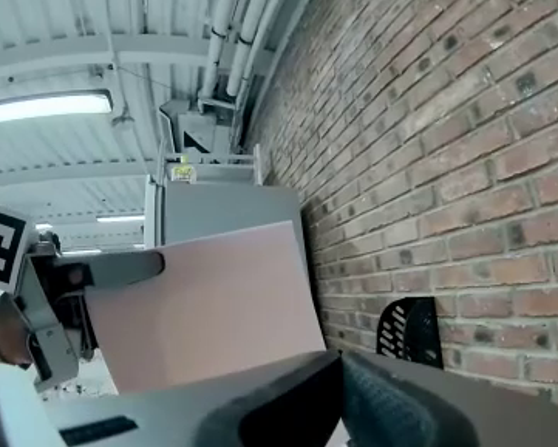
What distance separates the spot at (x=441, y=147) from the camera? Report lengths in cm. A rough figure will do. 39 centimetres
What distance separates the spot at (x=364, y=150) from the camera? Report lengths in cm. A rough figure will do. 63 centimetres
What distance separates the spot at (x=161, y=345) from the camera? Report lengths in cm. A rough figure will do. 21 centimetres
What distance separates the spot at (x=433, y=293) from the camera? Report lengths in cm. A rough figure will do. 41 centimetres
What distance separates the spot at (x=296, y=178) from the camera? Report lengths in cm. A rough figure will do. 112 centimetres
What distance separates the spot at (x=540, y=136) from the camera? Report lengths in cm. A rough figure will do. 20 centimetres
